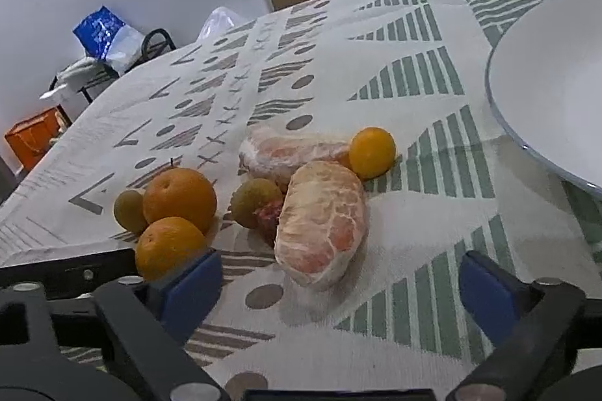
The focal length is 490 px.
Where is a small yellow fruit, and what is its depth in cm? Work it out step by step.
Position in the image: (374, 152)
Edge pixels: (372, 127), (372, 178)
Size in the image = 178 - 127 = 51 px
Physical size ≈ 2.5 cm
Depth = focal length × physical size / size in the image = 490 × 2.5 / 51 = 24.0 cm
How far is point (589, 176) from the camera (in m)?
0.173
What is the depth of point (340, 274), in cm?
18.9
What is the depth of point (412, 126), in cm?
25.6
